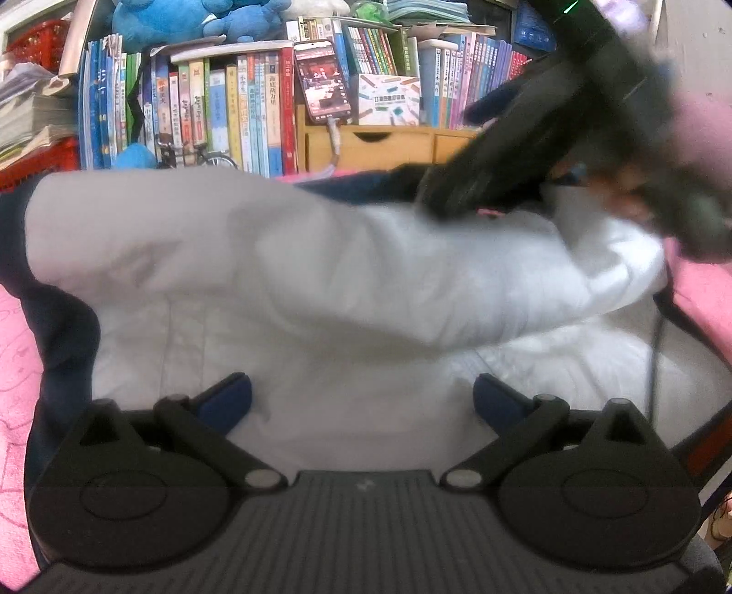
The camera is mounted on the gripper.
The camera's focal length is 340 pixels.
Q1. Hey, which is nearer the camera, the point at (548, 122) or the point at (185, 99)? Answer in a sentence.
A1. The point at (548, 122) is in front.

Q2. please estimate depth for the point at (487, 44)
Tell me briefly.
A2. About 543 mm from the camera.

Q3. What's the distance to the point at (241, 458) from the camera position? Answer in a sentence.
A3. The point at (241, 458) sits about 66 mm away.

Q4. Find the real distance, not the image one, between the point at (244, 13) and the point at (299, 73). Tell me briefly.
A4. Looks like 148 mm.

